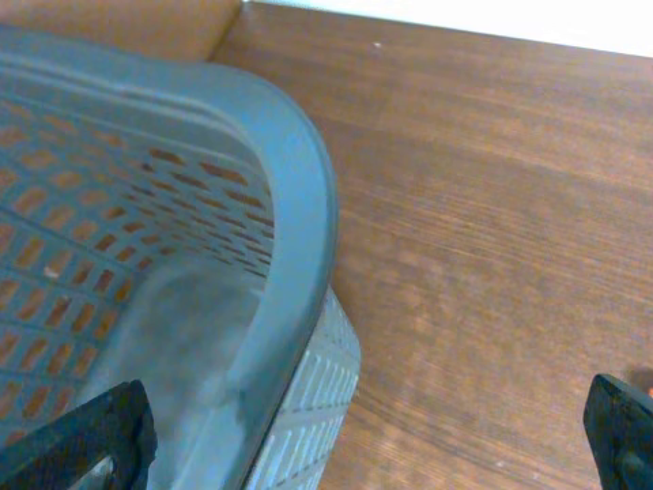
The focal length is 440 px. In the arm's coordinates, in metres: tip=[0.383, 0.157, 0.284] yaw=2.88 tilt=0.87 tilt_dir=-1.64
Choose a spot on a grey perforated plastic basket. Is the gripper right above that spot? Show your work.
Grey perforated plastic basket: pixel (90, 135)
Where the gripper would land: (445, 421)
Offset right in the picture ≈ -0.163 m
Offset up in the picture ≈ 0.133 m
Picture right, in the arm's axes = (cos(yaw), sin(yaw)) = (cos(2.88), sin(2.88)) = (-0.966, 0.259)
Picture up, in the arm's axes = (-sin(yaw), cos(yaw)) = (-0.259, -0.966)
Move = offset right · picture right + offset up · picture up = -0.163 · (-0.966, 0.259) + 0.133 · (-0.259, -0.966) = (0.123, -0.171) m
Target = tip + move = (0.383, 0.157) + (0.123, -0.171) = (0.506, -0.014) m
Distance to move = √(0.123² + (-0.171)²) = 0.211 m
Lined up (within 0.02 m)? 0.211 ≥ 0.02, so no
